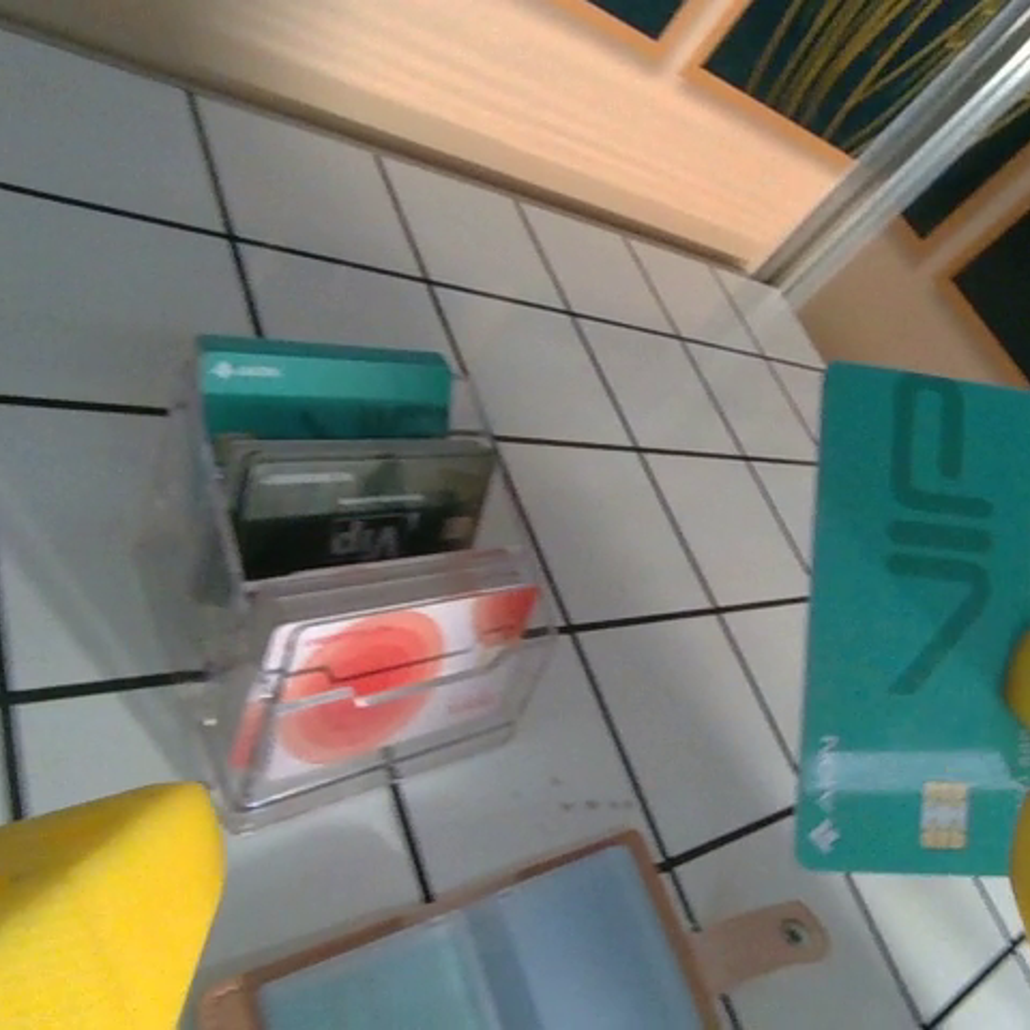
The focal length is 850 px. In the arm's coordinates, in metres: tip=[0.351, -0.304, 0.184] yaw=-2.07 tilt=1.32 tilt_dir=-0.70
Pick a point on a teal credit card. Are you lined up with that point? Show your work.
Teal credit card: pixel (951, 509)
Where the gripper would land if lowered straight down: below the picture
Offset right in the picture ≈ 0.055 m
Offset up in the picture ≈ 0.063 m
Picture right, in the arm's axes = (cos(yaw), sin(yaw)) = (cos(-2.07), sin(-2.07)) = (-0.479, -0.878)
Picture up, in the arm's axes = (-sin(yaw), cos(yaw)) = (0.878, -0.479)
Move = offset right * picture right + offset up * picture up = 0.055 * (-0.479, -0.878) + 0.063 * (0.878, -0.479) = (0.029, -0.078) m
Target = tip + move = (0.351, -0.304) + (0.029, -0.078) = (0.380, -0.382) m
Length of the move = sqrt(0.029^2 + (-0.078)^2) = 0.083 m
Lined up (within 0.02 m)? 0.083 >= 0.02, so no
